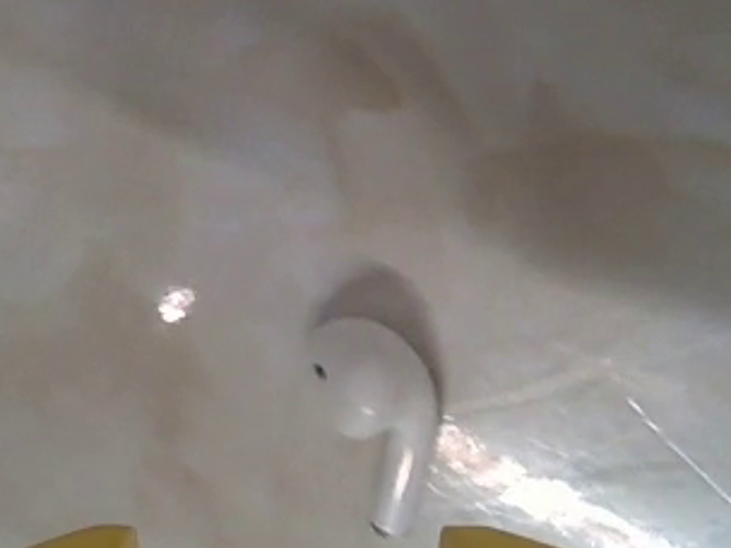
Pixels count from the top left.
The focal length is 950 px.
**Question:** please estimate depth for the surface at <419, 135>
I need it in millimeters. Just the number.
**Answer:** 122

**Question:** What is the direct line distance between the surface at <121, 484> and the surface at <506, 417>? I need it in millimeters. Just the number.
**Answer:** 65

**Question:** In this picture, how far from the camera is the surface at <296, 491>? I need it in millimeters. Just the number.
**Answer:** 145

